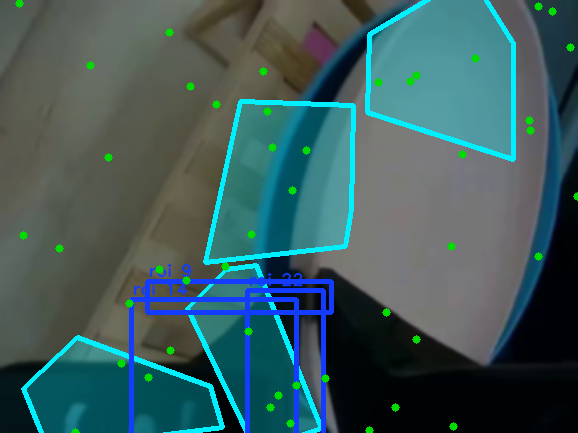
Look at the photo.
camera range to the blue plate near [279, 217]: 132 mm
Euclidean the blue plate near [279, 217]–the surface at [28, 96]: 218 mm
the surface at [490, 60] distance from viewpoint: 150 mm
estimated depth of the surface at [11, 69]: 240 mm
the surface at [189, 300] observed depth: 156 mm
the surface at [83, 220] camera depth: 281 mm
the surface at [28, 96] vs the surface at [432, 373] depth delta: 202 mm
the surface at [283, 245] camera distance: 133 mm
